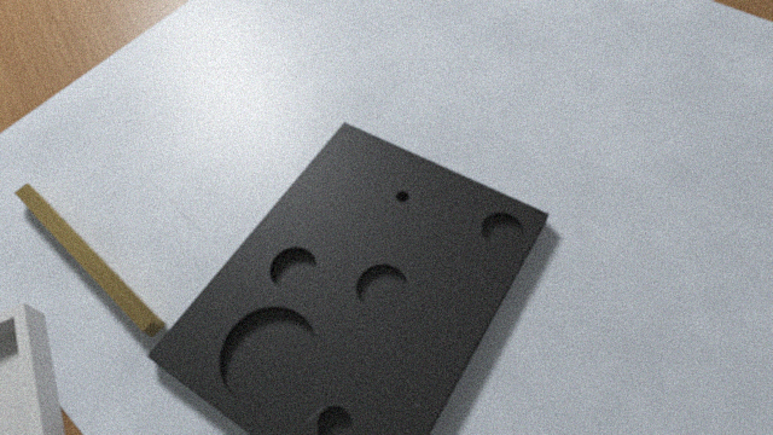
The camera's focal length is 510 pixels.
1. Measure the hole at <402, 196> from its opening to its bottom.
0.2 in
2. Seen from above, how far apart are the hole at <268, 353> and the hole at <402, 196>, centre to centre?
4.3 in
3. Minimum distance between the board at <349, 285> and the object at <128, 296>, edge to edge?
0.3 in
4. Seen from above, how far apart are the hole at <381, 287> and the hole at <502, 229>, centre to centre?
2.8 in
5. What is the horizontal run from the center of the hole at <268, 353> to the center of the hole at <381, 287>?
2.5 in
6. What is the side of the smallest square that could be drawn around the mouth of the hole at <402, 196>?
0.3 in
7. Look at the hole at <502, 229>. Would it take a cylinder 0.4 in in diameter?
yes
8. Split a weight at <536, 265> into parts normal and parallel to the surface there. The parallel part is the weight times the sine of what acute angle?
0 deg
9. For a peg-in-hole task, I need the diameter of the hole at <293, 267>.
1.0 in
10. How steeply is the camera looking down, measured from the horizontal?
59 deg
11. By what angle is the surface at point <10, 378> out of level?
0 deg
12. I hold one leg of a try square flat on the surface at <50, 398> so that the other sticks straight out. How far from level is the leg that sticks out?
0 deg
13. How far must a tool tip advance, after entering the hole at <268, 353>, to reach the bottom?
0.2 in
